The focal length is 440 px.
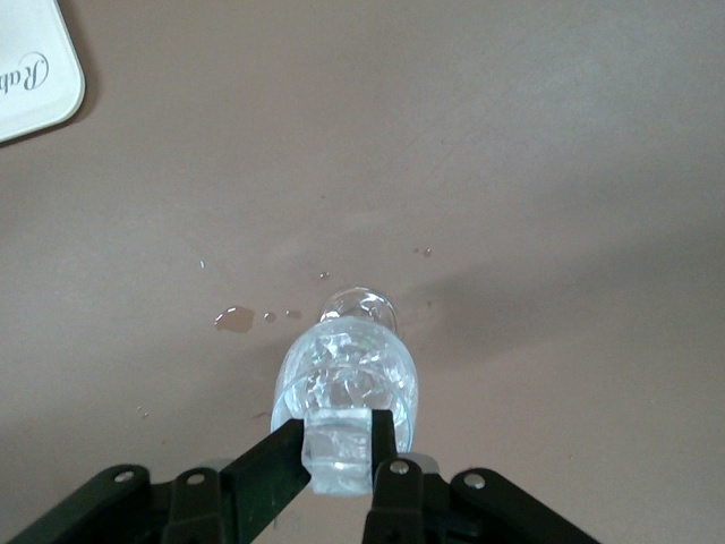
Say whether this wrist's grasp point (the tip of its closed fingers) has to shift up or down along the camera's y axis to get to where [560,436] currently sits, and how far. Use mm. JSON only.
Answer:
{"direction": "down", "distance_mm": 90}

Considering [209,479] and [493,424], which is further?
[493,424]

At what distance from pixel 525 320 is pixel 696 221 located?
0.546 ft

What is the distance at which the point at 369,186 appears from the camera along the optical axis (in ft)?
1.235

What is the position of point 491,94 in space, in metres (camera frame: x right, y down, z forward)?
(0.105, -0.150, 0.364)

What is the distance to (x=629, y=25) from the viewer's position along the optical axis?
0.354m

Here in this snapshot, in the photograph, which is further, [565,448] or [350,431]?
[565,448]

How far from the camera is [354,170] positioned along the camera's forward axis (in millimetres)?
375

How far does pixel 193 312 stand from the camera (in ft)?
1.298

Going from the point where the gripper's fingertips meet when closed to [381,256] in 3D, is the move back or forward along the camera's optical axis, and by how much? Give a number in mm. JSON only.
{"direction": "forward", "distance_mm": 220}

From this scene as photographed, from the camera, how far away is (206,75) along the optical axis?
36.9 centimetres

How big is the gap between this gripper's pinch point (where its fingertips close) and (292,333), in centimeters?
23.8

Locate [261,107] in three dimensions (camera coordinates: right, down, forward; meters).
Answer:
(-0.088, -0.142, 0.371)

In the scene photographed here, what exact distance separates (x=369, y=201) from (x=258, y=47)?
0.159m

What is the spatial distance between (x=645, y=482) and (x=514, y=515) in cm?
40.7

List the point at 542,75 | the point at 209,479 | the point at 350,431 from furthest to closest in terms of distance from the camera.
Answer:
the point at 542,75
the point at 350,431
the point at 209,479

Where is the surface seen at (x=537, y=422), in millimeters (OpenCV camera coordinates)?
(158, 136, 399)

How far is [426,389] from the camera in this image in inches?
15.66

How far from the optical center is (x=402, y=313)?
15.33 inches

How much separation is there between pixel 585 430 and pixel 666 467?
8.5cm

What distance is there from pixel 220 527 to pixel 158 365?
35.7 centimetres

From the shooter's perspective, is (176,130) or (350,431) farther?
(176,130)

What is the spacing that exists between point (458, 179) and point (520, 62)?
10.7 cm

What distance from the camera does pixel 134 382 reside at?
40.6cm

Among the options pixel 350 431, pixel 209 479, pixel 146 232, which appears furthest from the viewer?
pixel 146 232

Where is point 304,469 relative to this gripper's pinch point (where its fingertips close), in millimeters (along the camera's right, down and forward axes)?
(-10, 6, -17)

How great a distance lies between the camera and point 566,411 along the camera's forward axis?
1.301 feet
